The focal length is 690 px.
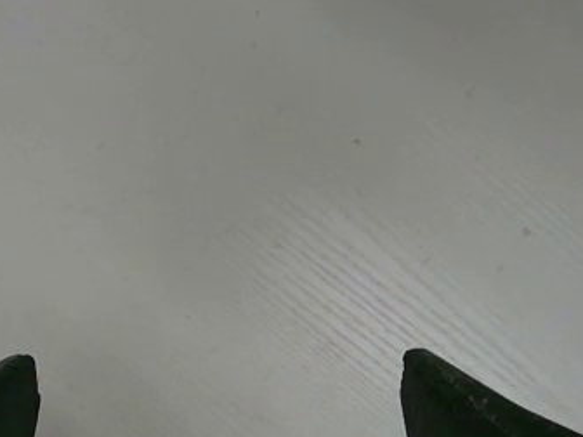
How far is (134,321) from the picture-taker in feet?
0.956

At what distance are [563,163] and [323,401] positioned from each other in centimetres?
15.4

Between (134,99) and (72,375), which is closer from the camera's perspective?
(72,375)

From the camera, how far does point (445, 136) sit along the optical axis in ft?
1.057

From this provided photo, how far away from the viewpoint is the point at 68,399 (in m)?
0.282

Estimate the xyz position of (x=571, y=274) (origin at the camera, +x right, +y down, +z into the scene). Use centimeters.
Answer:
(12.5, 2.6, 31.4)

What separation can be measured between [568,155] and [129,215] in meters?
0.201

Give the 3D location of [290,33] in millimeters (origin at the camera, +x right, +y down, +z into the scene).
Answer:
(-1, -85, 326)

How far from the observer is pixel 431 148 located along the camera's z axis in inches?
12.61

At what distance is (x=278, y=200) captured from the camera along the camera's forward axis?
1.012 ft

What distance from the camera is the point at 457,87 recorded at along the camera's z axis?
0.328 meters

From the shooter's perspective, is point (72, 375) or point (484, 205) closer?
point (72, 375)

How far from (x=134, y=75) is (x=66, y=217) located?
0.072 m

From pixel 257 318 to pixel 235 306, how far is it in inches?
0.44

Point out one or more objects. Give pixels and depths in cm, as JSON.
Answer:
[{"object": "bare table", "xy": [205, 118], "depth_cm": 31.3}]

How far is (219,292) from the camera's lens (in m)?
0.297

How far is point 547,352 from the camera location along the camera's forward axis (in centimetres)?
30.6
